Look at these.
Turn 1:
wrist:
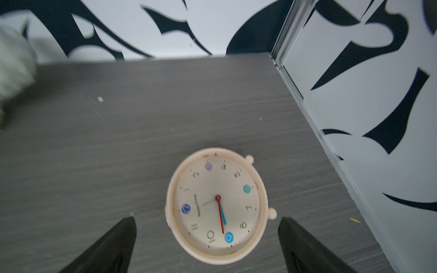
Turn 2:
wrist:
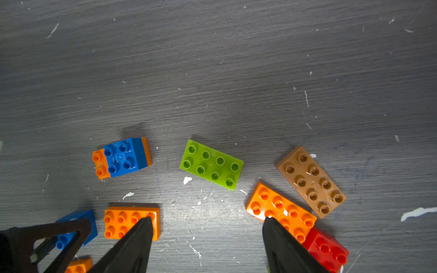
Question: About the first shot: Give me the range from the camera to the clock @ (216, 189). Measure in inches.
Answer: 7.6 inches.

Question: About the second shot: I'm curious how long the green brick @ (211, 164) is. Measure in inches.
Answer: 2.5 inches.

